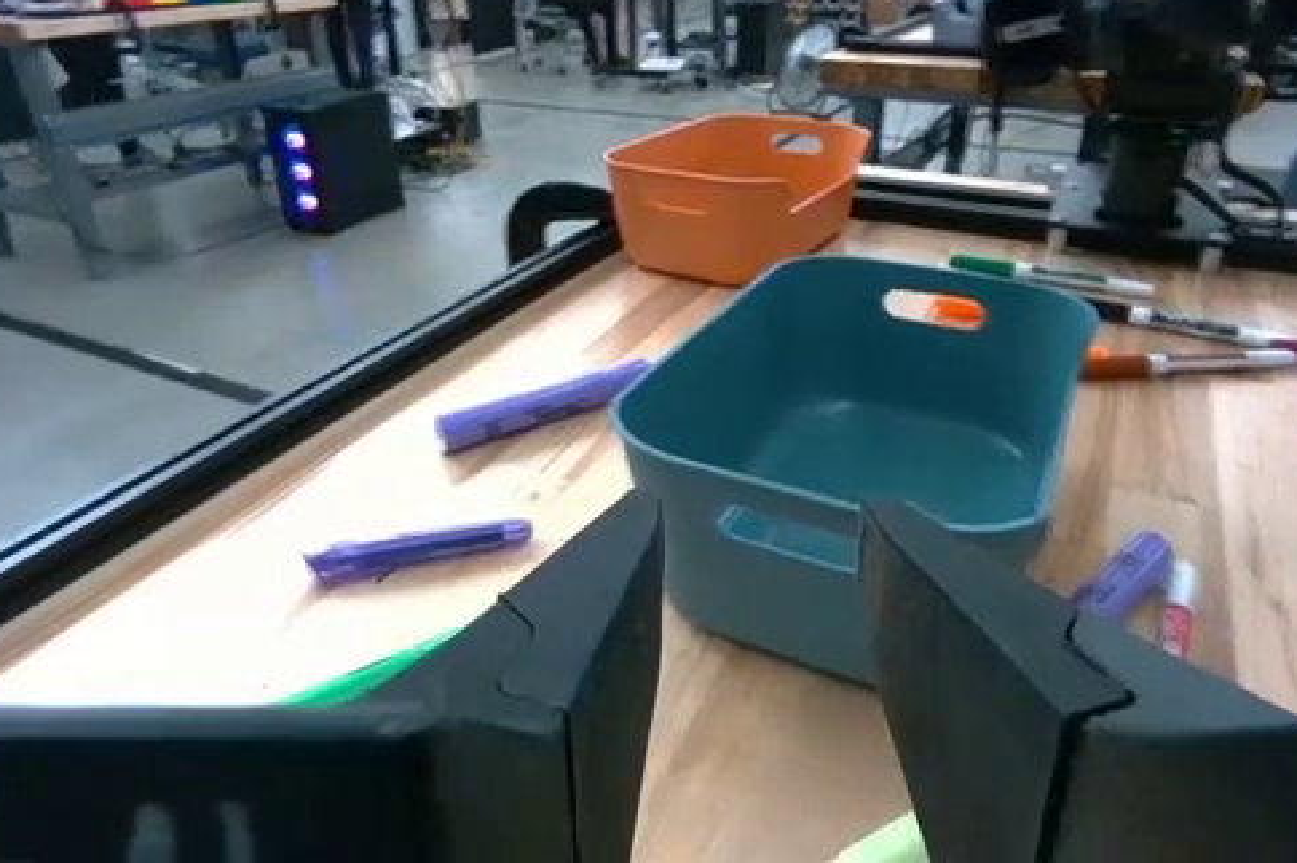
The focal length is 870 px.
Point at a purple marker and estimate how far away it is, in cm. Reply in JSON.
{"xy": [355, 558], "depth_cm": 33.9}
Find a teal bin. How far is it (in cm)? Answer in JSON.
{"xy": [826, 406], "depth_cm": 43.9}
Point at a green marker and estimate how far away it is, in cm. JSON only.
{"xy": [1100, 277], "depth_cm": 61.3}
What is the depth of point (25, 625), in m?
0.318
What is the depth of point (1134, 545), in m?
0.331
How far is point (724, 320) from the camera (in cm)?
36.6
